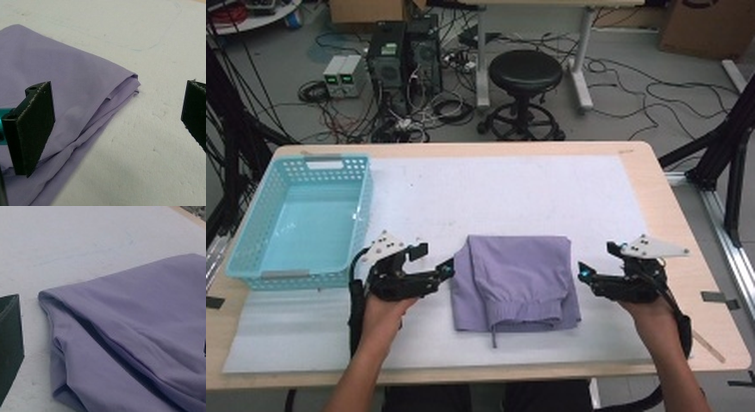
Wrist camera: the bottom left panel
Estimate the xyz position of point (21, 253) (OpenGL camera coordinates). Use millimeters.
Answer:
(-78, 54, -264)

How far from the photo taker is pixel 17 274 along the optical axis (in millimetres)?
238

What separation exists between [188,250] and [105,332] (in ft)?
0.864

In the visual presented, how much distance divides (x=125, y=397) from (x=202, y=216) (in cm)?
288.4

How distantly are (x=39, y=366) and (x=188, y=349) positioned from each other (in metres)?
0.104

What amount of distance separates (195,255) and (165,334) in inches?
5.71

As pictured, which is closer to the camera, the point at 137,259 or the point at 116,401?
the point at 116,401

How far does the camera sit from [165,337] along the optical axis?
20.3cm

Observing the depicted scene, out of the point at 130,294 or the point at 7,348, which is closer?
the point at 7,348

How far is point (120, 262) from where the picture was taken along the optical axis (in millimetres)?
313

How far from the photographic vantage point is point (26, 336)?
7.52 inches

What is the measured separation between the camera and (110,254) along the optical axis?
1.048 feet

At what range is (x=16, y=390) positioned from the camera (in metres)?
0.159

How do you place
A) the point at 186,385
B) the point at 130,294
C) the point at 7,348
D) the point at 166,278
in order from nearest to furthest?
the point at 7,348 → the point at 186,385 → the point at 130,294 → the point at 166,278

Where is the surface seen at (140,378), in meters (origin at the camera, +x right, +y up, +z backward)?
(0.024, -0.045, -0.182)

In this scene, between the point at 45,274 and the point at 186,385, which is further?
the point at 45,274

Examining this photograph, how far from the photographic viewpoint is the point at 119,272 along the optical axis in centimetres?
26.7

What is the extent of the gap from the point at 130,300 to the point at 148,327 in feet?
0.101

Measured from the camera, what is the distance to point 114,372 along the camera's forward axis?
0.178 m

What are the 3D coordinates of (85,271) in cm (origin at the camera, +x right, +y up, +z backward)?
(-1.7, 3.7, -27.6)

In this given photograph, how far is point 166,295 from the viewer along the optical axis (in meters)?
0.269

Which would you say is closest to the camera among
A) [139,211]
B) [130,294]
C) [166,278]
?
[130,294]

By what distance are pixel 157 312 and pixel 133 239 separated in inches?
6.12
